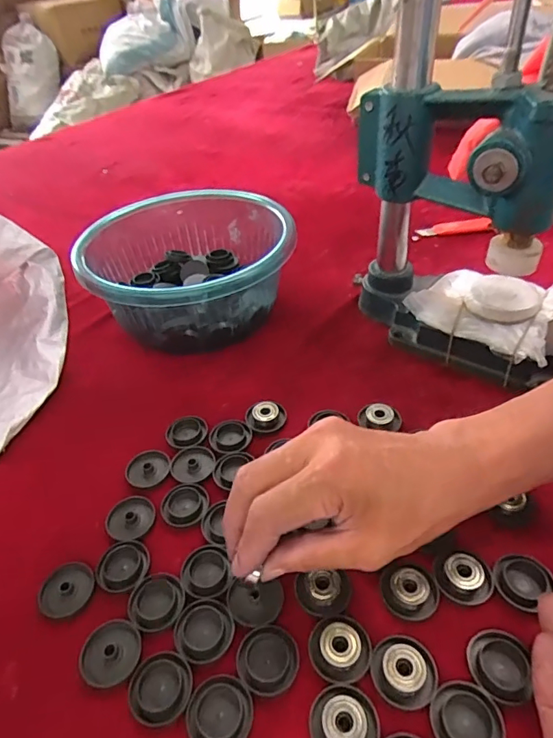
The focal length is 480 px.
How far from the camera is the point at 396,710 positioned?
240mm

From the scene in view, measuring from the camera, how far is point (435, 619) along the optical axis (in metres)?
0.271

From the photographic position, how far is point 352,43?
127.9cm

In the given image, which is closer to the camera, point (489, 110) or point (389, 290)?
point (489, 110)

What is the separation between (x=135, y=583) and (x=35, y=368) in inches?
9.33

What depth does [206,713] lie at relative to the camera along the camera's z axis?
0.243m

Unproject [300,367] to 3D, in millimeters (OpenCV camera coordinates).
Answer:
(22, -2, 436)

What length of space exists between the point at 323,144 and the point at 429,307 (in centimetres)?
58.6

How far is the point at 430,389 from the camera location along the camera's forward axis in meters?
0.408

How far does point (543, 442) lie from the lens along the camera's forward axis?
0.266 meters

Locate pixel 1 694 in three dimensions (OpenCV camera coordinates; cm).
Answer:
(-14.9, 17.6, 25.8)

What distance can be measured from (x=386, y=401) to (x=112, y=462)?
8.84 inches

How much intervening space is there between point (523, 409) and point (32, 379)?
0.402m

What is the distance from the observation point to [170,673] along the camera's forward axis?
0.256 meters

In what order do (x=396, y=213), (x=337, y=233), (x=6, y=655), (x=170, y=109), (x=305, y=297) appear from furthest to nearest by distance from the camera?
(x=170, y=109)
(x=337, y=233)
(x=305, y=297)
(x=396, y=213)
(x=6, y=655)

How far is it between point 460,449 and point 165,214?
16.50 inches

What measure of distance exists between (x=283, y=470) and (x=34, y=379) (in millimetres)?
297

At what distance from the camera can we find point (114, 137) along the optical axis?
97.6 centimetres

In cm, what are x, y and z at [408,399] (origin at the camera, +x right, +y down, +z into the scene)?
(11.0, 2.5, 40.1)

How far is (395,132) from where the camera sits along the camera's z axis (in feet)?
1.231

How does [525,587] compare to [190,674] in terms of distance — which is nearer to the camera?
[190,674]

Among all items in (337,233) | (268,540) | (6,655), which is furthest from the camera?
(337,233)

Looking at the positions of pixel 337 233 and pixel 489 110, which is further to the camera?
pixel 337 233
